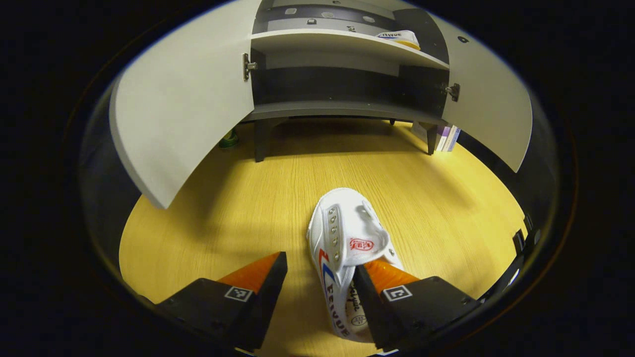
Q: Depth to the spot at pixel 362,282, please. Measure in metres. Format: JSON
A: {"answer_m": 0.090}
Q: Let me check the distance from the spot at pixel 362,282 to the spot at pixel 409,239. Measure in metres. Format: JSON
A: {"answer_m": 0.139}
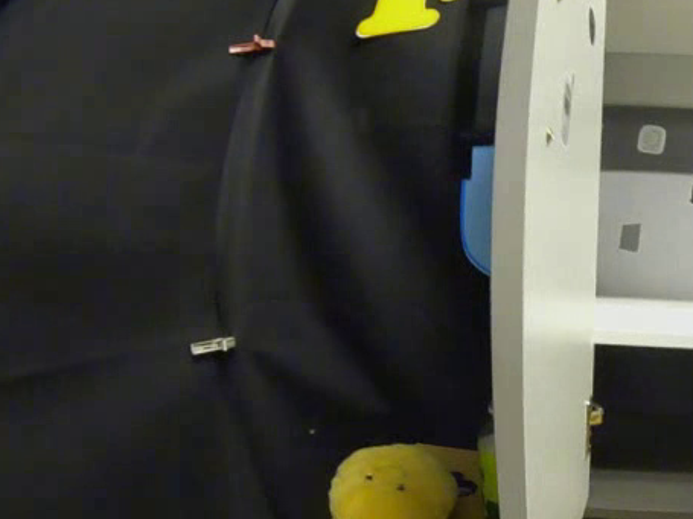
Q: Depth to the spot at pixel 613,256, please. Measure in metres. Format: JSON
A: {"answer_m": 0.629}
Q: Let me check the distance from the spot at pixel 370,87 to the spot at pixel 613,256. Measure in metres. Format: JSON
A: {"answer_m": 0.614}
